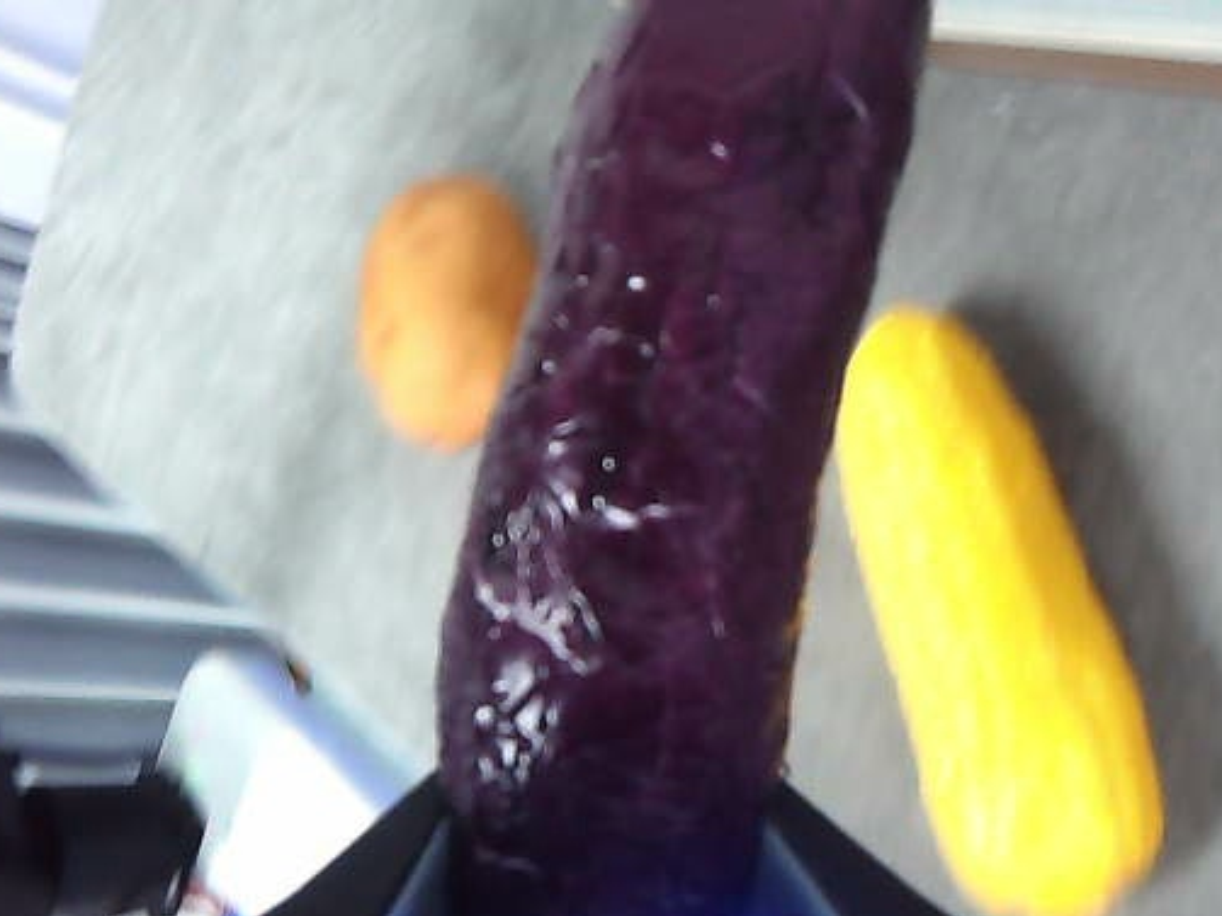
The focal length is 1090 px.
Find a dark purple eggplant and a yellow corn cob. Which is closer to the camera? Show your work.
Dark purple eggplant: pixel (628, 589), depth ≈ 9.7 cm
Yellow corn cob: pixel (1021, 705), depth ≈ 21.4 cm
Compare the depths: 9.7 < 21.4
Answer: dark purple eggplant
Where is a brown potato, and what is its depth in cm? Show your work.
Pixel: (450, 249)
Opposite edges: (400, 431), (476, 177)
Size in pixels = sqrt((476 - 400)^2 + (431 - 177)^2) = 265 px
Physical size ≈ 8.6 cm
Depth = focal length * physical size / size in pixels = 1090 * 8.6 / 265 = 35.4 cm
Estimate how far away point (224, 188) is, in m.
0.550
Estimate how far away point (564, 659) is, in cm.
9.8
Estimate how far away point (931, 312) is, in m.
0.277
